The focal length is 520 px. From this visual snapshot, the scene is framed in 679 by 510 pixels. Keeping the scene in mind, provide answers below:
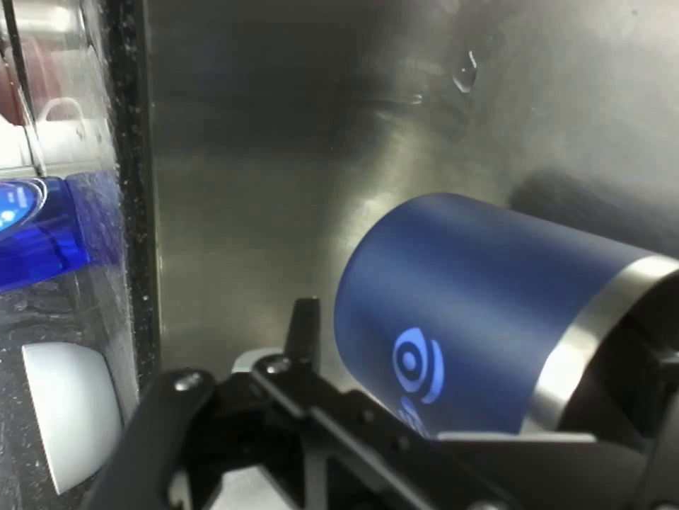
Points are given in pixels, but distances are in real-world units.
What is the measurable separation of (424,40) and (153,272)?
0.614 feet

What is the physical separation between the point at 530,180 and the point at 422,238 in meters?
0.071

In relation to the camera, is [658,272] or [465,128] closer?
[658,272]

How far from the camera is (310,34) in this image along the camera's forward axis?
0.253 metres

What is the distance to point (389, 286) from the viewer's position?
197 millimetres

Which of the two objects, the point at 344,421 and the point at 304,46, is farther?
the point at 304,46

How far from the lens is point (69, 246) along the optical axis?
400mm

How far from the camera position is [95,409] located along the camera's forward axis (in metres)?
0.427

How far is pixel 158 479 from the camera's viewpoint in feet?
0.274

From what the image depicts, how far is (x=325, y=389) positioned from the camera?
0.103 metres

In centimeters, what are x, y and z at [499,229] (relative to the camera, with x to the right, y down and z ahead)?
(5.8, -0.9, 18.7)

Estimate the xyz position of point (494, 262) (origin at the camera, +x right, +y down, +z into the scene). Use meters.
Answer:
(0.053, 0.003, 0.174)

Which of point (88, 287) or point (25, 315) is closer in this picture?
point (88, 287)

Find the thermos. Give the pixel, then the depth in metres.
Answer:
(489, 297), 0.166 metres

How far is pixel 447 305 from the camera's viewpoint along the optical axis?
17.6 cm

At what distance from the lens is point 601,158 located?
0.203m

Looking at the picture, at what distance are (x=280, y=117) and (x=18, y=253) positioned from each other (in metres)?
0.228

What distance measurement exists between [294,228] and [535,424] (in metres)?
0.206
